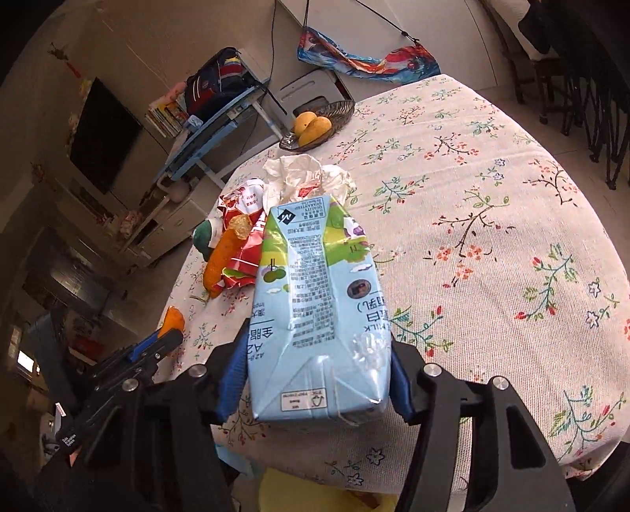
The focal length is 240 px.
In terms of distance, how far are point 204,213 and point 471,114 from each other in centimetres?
166.7

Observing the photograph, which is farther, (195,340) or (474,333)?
(195,340)

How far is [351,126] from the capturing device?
32.2 centimetres

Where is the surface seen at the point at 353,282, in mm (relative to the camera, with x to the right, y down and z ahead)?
(16, 8, 103)

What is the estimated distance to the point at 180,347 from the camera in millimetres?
237

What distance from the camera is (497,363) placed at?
0.081 m

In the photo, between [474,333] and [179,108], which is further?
[179,108]

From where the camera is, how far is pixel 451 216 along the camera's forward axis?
14.3 cm

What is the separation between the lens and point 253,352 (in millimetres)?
92

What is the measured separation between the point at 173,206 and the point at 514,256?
1923 mm

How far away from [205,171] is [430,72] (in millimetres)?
1472

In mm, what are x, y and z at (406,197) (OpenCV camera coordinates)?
(73, -53, 179)

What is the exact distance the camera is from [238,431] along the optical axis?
134 millimetres

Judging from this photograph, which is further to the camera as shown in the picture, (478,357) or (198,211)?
(198,211)

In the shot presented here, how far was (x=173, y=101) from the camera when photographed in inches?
43.21

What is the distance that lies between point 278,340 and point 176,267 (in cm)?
194.7

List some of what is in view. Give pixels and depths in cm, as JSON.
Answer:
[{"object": "light blue milk carton", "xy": [315, 299], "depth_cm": 10.2}]

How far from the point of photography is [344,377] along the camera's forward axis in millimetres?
77
